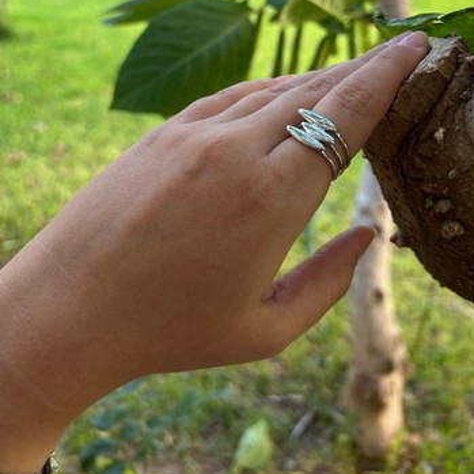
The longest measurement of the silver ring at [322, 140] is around 2 cm.
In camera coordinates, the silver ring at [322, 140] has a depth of 35 cm.
